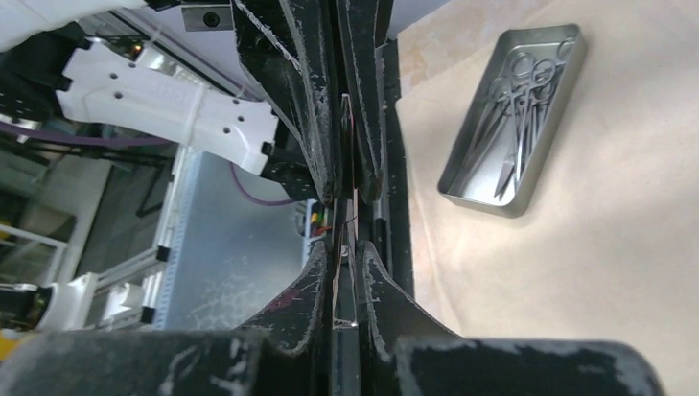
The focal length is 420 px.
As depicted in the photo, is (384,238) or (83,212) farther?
(83,212)

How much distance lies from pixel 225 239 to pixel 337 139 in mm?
638

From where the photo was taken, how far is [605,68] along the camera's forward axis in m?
0.38

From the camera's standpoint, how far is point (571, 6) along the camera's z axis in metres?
0.43

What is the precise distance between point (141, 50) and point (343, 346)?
591 millimetres

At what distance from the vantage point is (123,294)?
2.805 feet

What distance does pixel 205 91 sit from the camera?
0.42 m

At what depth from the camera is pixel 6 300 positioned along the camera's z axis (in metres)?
0.86

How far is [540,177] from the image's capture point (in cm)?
38.5

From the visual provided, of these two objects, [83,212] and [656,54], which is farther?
[83,212]

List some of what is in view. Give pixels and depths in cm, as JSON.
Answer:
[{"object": "scissors", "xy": [521, 95], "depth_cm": 42.8}, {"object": "steel tray", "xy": [482, 199], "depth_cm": 41.7}]

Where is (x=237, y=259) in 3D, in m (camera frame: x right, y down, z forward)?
(-0.177, 0.097, 0.662)

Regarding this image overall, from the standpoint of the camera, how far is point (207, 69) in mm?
760

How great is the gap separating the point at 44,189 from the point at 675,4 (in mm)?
4990

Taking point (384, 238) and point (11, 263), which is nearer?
point (384, 238)

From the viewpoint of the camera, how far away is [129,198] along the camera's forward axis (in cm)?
347.4

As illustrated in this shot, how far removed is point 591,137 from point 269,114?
0.32 meters

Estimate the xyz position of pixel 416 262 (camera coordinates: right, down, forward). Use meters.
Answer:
(0.072, 0.069, 0.445)
